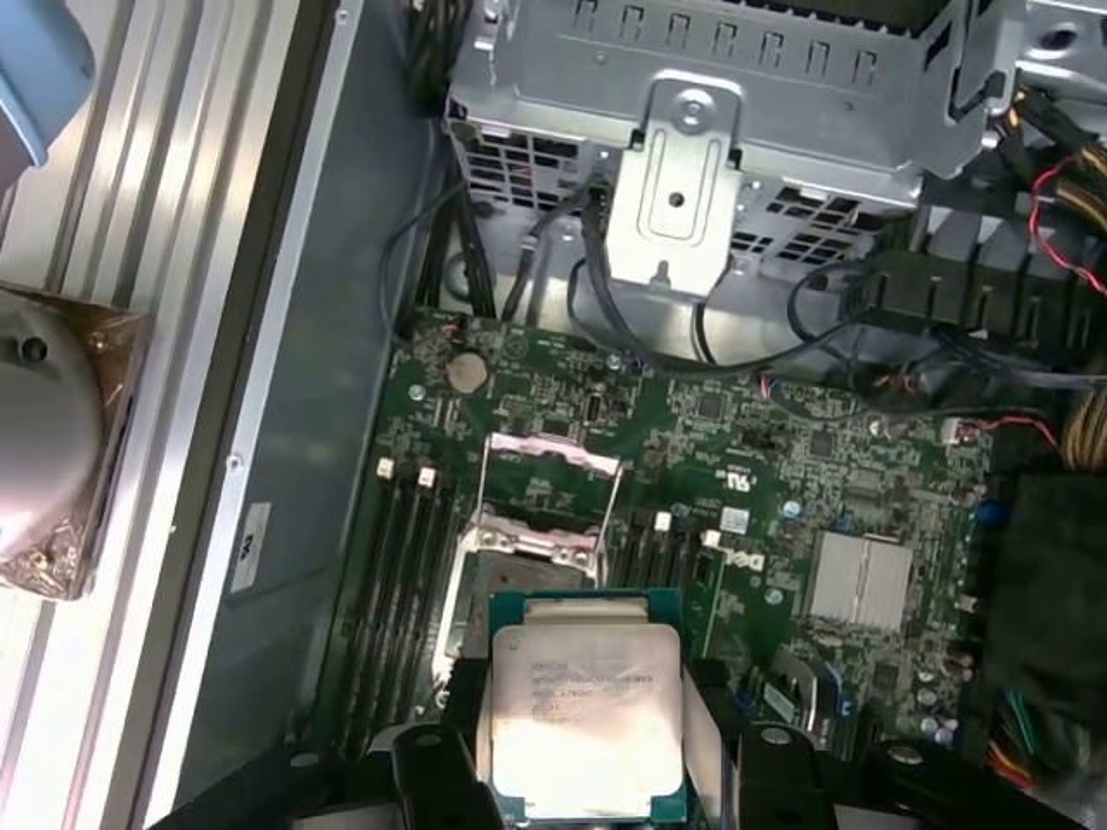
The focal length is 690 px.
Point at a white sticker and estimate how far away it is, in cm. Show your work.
Location: (248, 566)
Edges: (240, 590), (258, 504)
Size in the image = sqrt((258 - 240)**2 + (590 - 504)**2) = 88 px
True size ~ 3.0 cm
Depth = focal length * true size / size in the image = 690 * 3.0 / 88 = 23.5 cm
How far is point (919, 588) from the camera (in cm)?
33.6
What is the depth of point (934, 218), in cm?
26.9
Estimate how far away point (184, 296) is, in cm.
37.7
